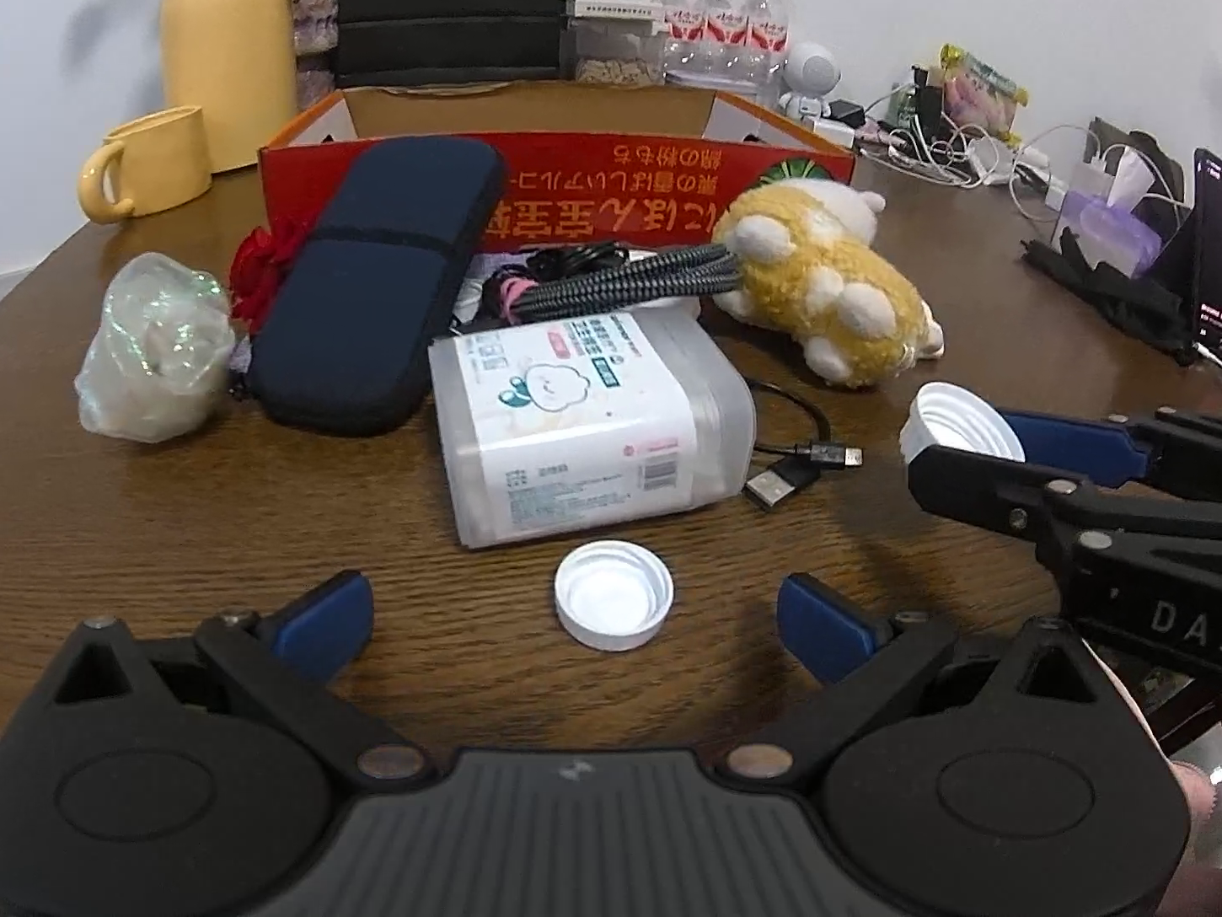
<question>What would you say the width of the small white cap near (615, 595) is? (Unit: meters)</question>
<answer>0.030m</answer>
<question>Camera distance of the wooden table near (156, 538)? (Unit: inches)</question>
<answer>6.5in</answer>
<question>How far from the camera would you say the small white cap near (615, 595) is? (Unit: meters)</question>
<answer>0.155m</answer>
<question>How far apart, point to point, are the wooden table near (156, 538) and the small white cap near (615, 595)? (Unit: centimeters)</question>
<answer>14.5cm</answer>
